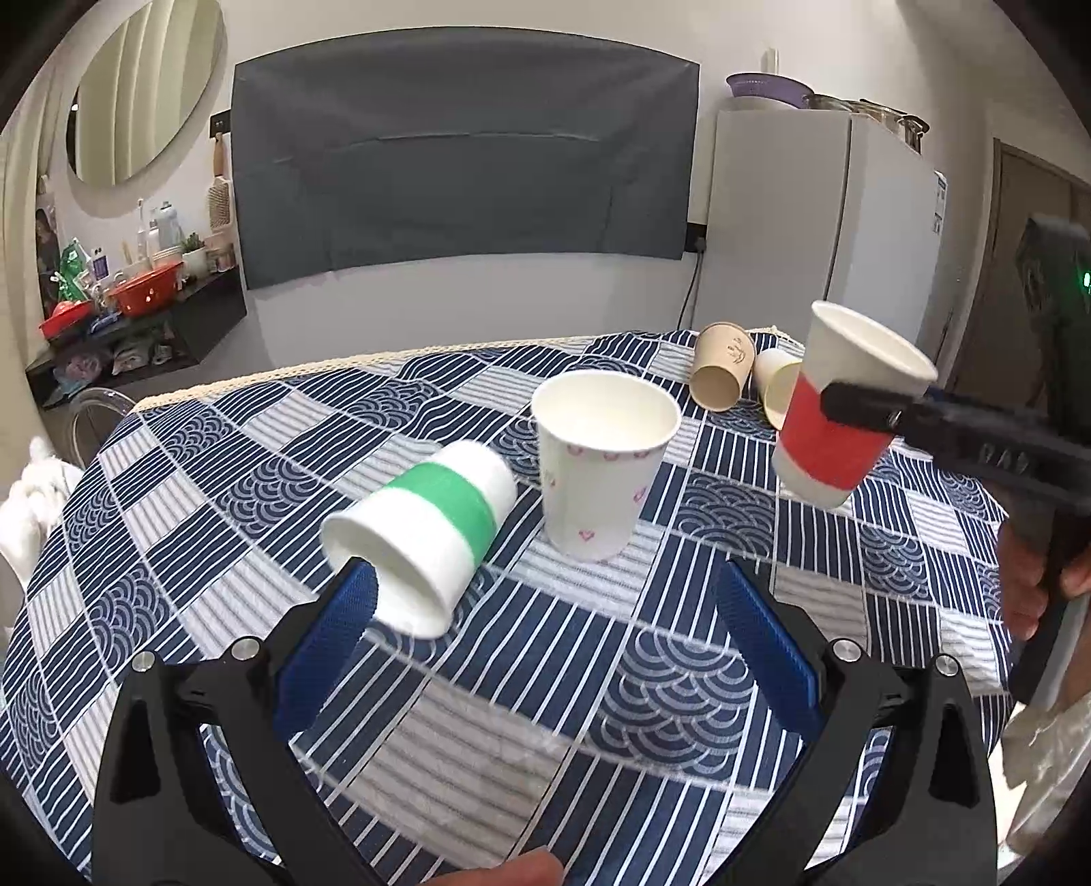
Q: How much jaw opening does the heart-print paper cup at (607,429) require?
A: 2.4 inches
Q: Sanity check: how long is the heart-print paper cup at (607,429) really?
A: 4.0 inches
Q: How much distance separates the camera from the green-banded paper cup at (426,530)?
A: 6.5 inches
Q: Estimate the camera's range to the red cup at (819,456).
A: 6.7 inches
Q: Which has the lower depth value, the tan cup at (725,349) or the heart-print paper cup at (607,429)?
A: the heart-print paper cup
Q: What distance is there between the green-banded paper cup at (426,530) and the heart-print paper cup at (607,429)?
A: 4.6 inches
